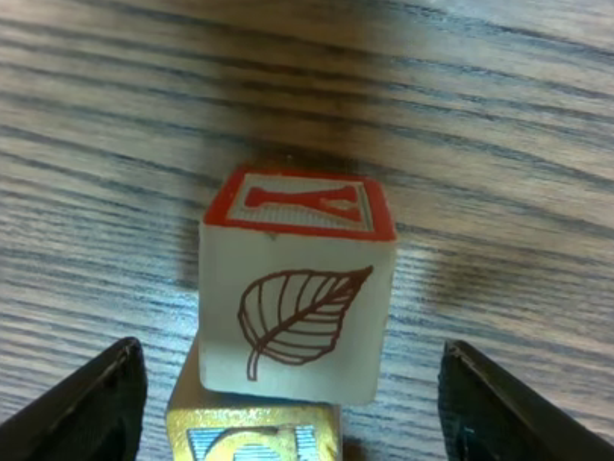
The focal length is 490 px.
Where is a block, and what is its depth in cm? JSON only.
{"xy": [296, 228], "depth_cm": 7.3}
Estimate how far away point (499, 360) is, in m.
0.111
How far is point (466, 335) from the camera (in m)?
0.110
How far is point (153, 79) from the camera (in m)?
0.096
